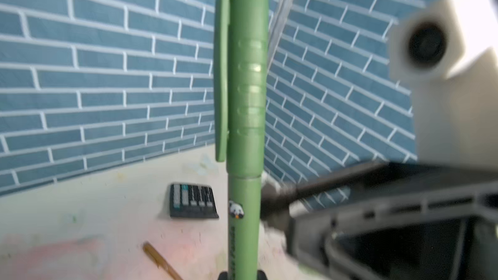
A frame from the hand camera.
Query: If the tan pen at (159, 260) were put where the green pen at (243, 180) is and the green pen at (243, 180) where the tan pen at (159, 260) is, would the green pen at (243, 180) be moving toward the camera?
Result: no
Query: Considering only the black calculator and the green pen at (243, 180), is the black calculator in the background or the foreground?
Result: the background
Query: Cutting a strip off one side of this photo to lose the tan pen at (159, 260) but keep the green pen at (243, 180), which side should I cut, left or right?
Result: left
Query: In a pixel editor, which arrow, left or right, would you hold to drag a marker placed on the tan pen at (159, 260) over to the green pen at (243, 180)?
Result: right
